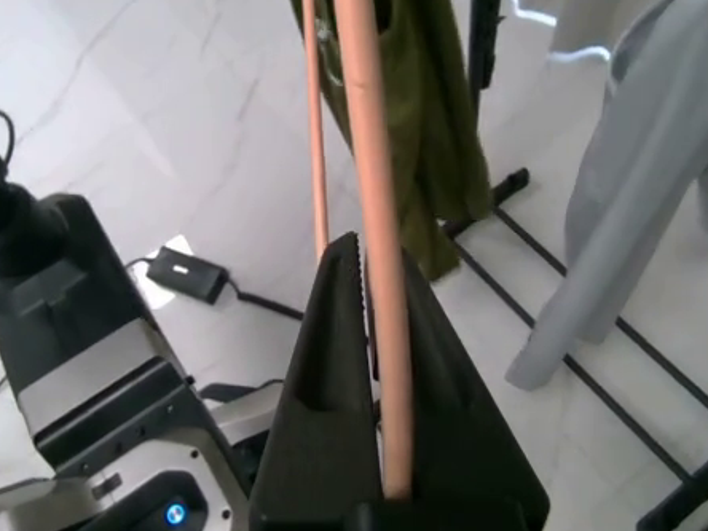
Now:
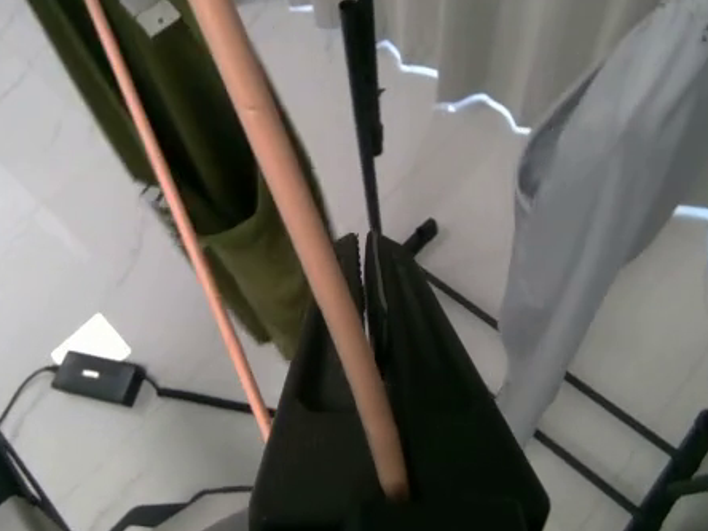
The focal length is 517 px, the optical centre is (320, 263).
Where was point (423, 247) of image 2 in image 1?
[512, 196]
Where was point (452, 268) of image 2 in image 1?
[535, 219]
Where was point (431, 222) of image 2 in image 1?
[524, 172]
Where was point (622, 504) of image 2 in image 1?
[674, 470]
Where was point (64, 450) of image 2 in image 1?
hidden
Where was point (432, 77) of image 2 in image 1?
[550, 25]
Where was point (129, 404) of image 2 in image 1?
[212, 302]
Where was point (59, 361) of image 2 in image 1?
[153, 256]
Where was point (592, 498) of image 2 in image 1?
[643, 458]
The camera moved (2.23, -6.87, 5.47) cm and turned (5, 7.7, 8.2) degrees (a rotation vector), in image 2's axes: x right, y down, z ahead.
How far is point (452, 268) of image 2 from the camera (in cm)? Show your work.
Same point in image 1: (535, 219)
Lens distortion: small
With the camera's turn undone = (535, 219) rotated by (-5, -7.7, -8.2) degrees = (452, 241)
Shift in y = 241 - 268 = -27 px
Pixels from centre = 241 - 263 = -22 px
Depth = (focal length · move down - pixels from centre · move ahead) / shift = (517 · (-6.87) - (-22) · 5.47) / (-27) = (-3551.79 - (-120.34)) / (-27) = -3431.45 / (-27) = 127.1 cm
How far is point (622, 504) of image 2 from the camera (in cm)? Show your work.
Same point in image 1: (674, 470)
Lens distortion: too large to triangulate
Depth by eye ≈ 96.9 cm
